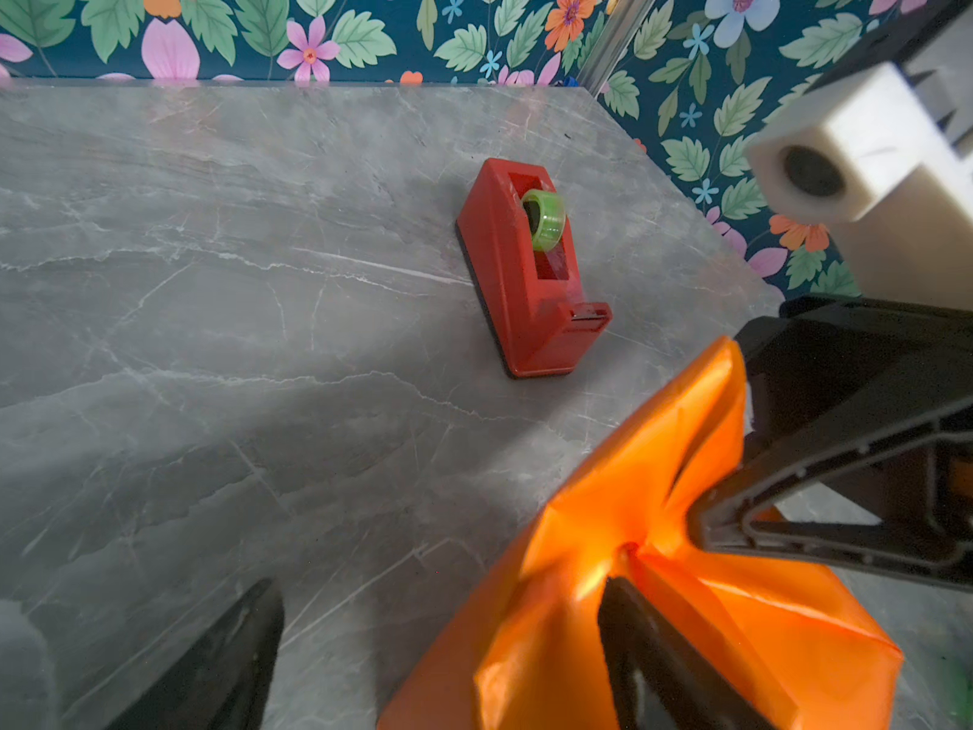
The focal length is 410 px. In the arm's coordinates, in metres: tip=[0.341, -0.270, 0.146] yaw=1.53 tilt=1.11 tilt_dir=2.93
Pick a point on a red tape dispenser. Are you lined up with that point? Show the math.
Red tape dispenser: pixel (537, 271)
Spot straight below the gripper: (360, 637)
Gap right in the image ≈ 0.095 m
Gap up in the image ≈ 0.215 m
Image right, in the arm's axes = (cos(yaw), sin(yaw)) = (cos(1.53), sin(1.53)) = (0.041, 0.999)
Image up, in the arm's axes = (-sin(yaw), cos(yaw)) = (-0.999, 0.041)
Move = gap right × image right + gap up × image up = 0.095 × (0.041, 0.999) + 0.215 × (-0.999, 0.041) = (-0.211, 0.104) m
New position = tip + move = (0.341, -0.270) + (-0.211, 0.104) = (0.130, -0.166) m
Distance to move = √((-0.211)² + 0.104²) = 0.235 m
Lined up (within 0.02 m)? 0.235 ≥ 0.02, so no
